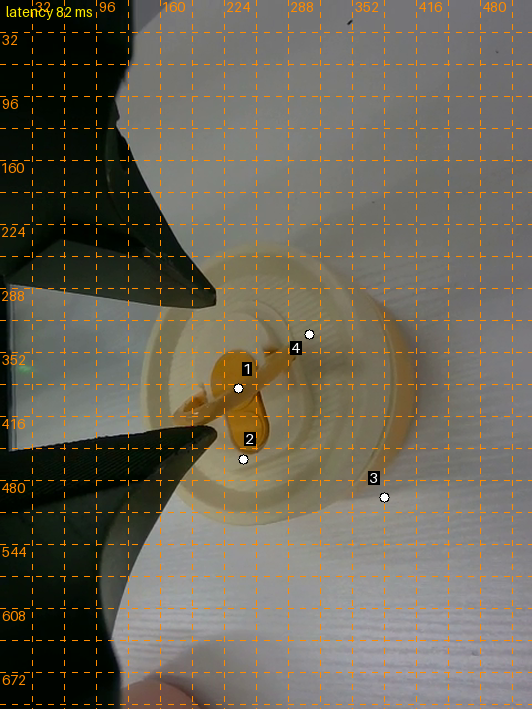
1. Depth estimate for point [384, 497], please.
roughly 20.0cm
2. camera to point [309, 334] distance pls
roughly 16.3cm
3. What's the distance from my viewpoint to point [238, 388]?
roughly 15.7cm
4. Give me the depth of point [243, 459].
roughly 16.9cm
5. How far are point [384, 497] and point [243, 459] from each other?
roughly 7.5cm
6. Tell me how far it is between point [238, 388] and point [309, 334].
roughly 3.4cm
